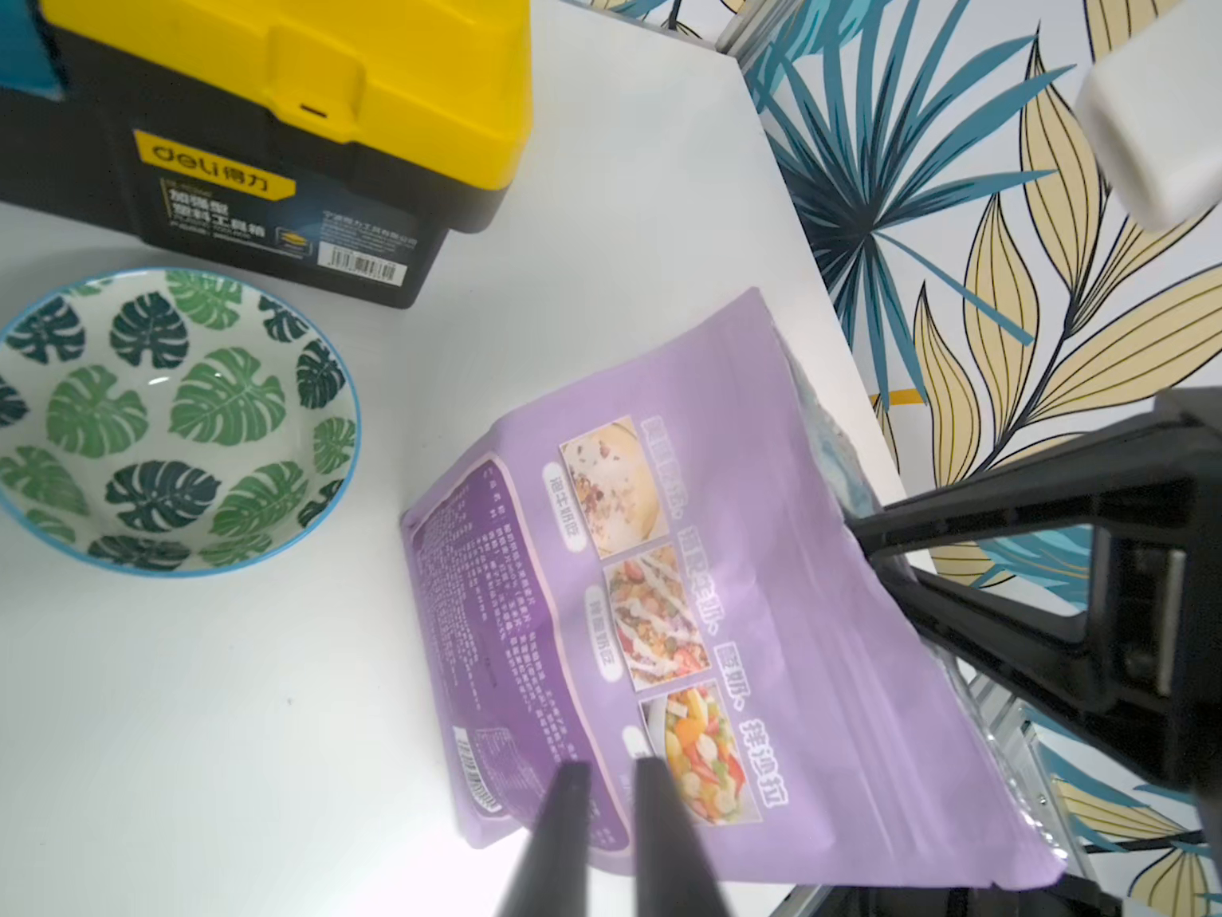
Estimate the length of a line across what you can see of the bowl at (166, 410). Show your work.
True size ≈ 12.0 cm
Edge pixels: (164, 269), (164, 575)
Size in pixels = 575 - 269 = 306 px
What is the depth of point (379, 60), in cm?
18.3
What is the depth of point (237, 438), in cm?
26.1
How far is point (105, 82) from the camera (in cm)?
17.6
